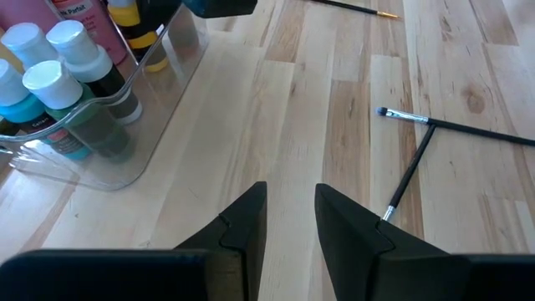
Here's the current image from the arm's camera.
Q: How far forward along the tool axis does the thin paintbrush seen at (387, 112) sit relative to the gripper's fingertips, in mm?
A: 180 mm
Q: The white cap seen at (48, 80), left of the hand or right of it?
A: left
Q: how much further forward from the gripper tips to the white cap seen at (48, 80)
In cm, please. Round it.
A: 9 cm
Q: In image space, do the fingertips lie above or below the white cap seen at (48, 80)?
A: below
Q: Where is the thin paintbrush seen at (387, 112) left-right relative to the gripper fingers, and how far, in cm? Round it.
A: 11 cm right
